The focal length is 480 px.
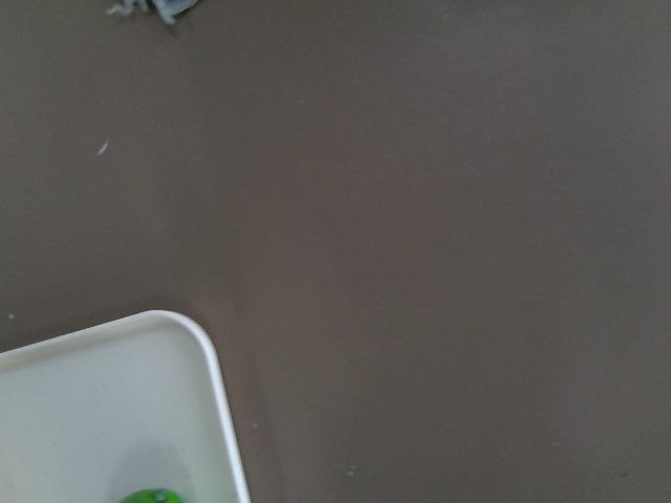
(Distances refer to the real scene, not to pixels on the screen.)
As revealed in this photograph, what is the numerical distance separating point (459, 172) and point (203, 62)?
15.4cm

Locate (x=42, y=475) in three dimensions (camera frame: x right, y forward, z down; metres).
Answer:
(-0.183, 0.300, 0.140)

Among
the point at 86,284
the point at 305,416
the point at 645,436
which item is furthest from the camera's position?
the point at 86,284

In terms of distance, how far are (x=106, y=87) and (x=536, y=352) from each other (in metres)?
0.28

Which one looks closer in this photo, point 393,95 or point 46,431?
point 393,95

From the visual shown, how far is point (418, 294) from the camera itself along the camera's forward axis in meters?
0.24

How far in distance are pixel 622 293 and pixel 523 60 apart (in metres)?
0.12

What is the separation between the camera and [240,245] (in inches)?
10.52

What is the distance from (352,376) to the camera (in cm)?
25.3

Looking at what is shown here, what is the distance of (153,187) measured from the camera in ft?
0.92

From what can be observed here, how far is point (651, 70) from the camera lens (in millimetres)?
217

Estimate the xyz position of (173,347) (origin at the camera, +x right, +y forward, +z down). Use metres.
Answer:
(-0.093, 0.278, 0.056)

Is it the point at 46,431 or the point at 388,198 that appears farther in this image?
the point at 46,431

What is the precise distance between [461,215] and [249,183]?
0.11 m

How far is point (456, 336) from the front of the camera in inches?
9.45

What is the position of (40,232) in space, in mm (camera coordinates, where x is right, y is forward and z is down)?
(-184, 300, -11)

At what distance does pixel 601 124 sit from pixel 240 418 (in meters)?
0.24

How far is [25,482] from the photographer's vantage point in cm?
30.3

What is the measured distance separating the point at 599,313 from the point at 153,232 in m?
0.24

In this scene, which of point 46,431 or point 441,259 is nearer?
point 441,259

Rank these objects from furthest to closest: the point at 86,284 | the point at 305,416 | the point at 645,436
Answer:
the point at 86,284 > the point at 305,416 > the point at 645,436

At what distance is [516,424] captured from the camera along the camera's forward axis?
9.20 inches

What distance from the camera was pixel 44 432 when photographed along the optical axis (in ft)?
0.98
